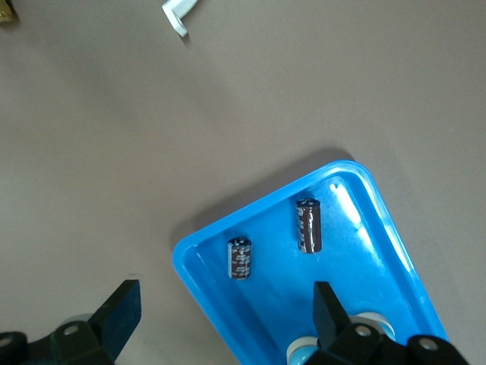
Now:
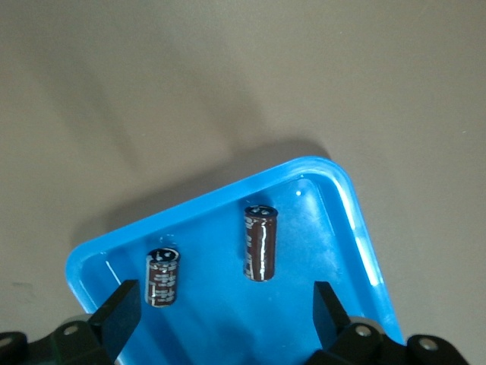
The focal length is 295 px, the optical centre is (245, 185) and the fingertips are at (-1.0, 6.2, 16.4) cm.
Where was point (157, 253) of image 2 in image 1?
[235, 241]
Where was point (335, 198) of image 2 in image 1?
[361, 189]
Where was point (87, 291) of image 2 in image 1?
[188, 273]
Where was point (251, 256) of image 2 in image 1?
[304, 235]
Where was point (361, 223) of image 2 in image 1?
[382, 205]
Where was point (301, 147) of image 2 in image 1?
[331, 154]
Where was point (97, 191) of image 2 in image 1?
[187, 201]
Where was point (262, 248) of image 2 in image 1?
[311, 229]
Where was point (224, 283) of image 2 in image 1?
[284, 259]
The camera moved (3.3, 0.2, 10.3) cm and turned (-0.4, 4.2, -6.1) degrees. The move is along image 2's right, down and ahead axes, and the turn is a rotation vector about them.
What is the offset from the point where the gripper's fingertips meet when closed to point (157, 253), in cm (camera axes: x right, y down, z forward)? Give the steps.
Same point in image 1: (235, 241)
Lens distortion: small
With the camera's turn undone = (235, 241) rotated by (0.4, -4.2, 6.1) degrees = (207, 237)
Parallax in x = 207 - 157 = 50 px
Pixels from centre = 207 - 245 = -38 px
Depth = (focal length × move right - pixels from centre × move ahead) / parallax = (295 × 3.3 - (-38) × 10.3) / 50 = (973.5 - (-391.4)) / 50 = 1364.9 / 50 = 27.3 cm
Right of the camera = (x - centre x) × depth / focal length = (157 - 245) × 27.3 / 295 = -8.1 cm
Down from the camera = (y - centre y) × depth / focal length = (253 - 185) × 27.3 / 295 = 6.3 cm
Offset = (right, down, depth) - fingertips = (-8.1, 6.3, 27.3) - (-1.0, 6.2, 16.4) = (-7.1, 0.1, 10.9) cm
Would closing now pinch that exact spot? no
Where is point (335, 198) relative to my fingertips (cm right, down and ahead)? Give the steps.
Same point in image 1: (361, 189)
Lens distortion: small
With the camera's turn undone = (361, 189) rotated by (0.4, -4.2, 6.1) degrees = (336, 198)
Parallax in x = 336 - 335 = 1 px, too small to triangulate
Depth ≈ 24.3 cm
Right of the camera = (x - centre x) × depth / focal length = (335 - 245) × 24.3 / 295 = 7.4 cm
Down from the camera = (y - centre y) × depth / focal length = (198 - 185) × 24.3 / 295 = 1.1 cm
Offset = (right, down, depth) - fingertips = (7.4, 1.1, 24.3) - (-1.0, 6.2, 16.4) = (8.4, -5.1, 7.9) cm
Would closing now pinch that exact spot? no
